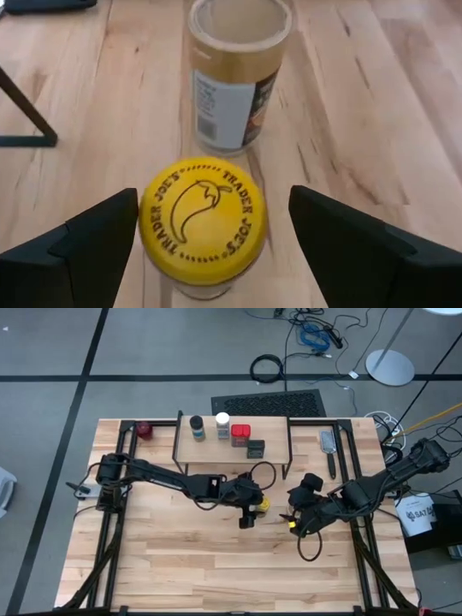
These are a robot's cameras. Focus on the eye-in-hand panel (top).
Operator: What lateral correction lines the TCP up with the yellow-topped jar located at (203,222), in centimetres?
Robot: 0.5 centimeters to the left
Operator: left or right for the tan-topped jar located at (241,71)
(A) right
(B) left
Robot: (A)
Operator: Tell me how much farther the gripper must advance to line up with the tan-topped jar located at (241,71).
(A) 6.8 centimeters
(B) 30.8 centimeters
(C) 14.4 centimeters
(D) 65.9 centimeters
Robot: (A)
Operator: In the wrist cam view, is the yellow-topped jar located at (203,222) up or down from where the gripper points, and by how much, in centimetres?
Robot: 0.4 centimeters down
